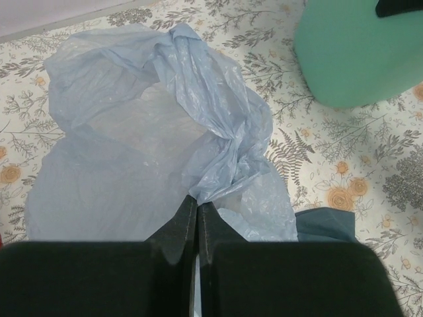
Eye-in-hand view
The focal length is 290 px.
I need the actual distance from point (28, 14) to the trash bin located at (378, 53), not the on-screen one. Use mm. about 543 millimeters
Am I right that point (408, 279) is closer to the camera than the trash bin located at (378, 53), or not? no
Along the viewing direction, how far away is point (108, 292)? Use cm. about 3.0 centimeters
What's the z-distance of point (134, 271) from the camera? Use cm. about 3.2 centimeters
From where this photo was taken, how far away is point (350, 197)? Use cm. about 45.0 centimeters
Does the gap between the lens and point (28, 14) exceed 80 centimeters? no
